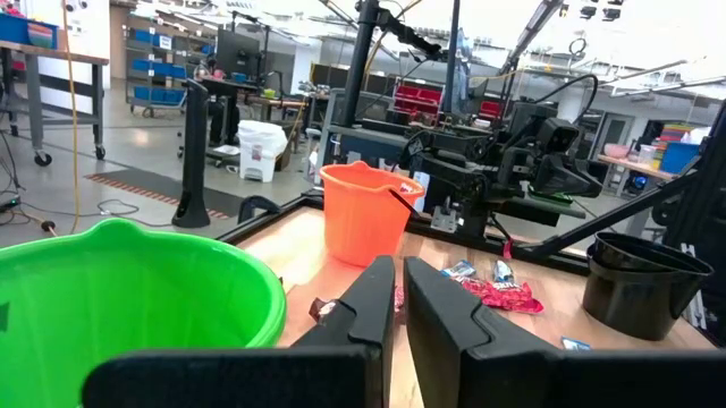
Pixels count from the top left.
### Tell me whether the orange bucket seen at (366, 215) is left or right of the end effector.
Left, no doubt.

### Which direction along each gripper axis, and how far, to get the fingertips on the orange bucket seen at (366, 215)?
Go 1.1 centimeters left, 13.7 centimeters down and 40.0 centimeters forward.

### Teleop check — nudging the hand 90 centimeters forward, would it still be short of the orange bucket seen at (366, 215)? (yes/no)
No

